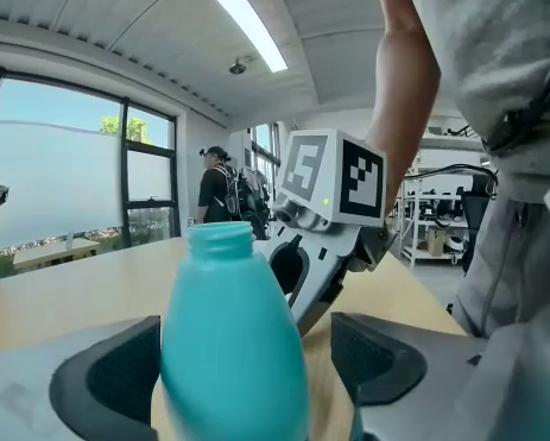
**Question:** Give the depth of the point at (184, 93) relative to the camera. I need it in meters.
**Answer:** About 2.354 m

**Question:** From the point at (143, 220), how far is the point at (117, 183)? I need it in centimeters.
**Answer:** About 64.9 cm

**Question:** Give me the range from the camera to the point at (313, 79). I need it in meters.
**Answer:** About 2.318 m

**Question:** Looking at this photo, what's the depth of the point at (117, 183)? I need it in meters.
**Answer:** About 1.807 m

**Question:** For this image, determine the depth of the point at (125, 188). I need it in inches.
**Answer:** About 74.5 in

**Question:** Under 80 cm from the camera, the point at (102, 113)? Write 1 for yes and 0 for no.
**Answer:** 0

